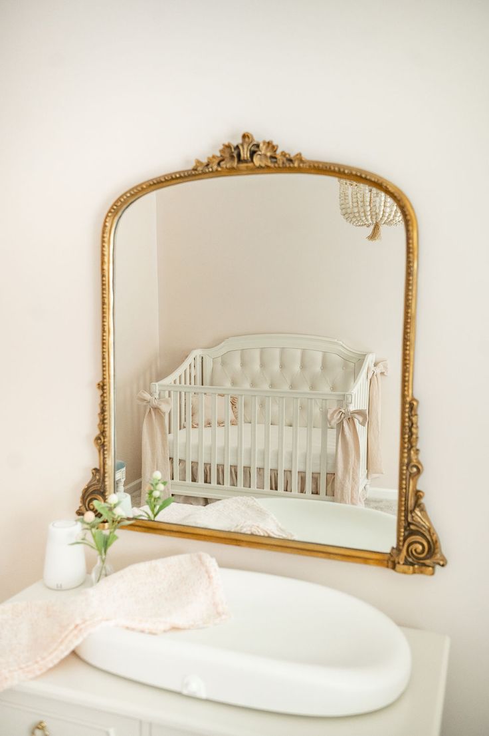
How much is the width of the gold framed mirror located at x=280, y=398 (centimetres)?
Something like 93.2 centimetres.

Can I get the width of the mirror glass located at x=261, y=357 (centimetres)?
Around 63.6 centimetres across.

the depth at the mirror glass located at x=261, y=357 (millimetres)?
Somewhere near 1921 millimetres.

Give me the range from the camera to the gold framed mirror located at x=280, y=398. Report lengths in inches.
Somewhere near 74.9 inches.

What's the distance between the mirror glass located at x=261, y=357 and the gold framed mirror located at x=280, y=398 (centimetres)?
Estimated: 10.3 centimetres.

